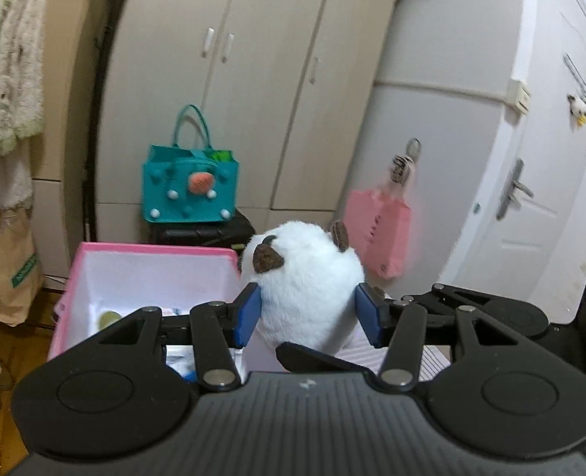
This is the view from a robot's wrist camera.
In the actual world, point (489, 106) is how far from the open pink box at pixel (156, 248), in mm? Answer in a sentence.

Measured in 3D, the distance from point (489, 106) to the open pink box at pixel (156, 248) is 920 mm.

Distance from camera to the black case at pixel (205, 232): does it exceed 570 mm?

Yep.

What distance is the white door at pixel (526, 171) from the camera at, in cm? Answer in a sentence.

Looking through the camera, the white door at pixel (526, 171) is about 80.4 cm away.

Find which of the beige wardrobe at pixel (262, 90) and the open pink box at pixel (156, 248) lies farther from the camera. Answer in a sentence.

Between the beige wardrobe at pixel (262, 90) and the open pink box at pixel (156, 248), the one lying at greater depth is the beige wardrobe.

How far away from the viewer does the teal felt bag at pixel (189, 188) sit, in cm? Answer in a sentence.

Relative to the camera, the teal felt bag at pixel (189, 188) sits at a depth of 81.6 cm.

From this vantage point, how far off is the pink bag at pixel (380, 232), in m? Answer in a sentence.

Seen from the camera, the pink bag at pixel (380, 232) lies at a depth of 1.046 m.

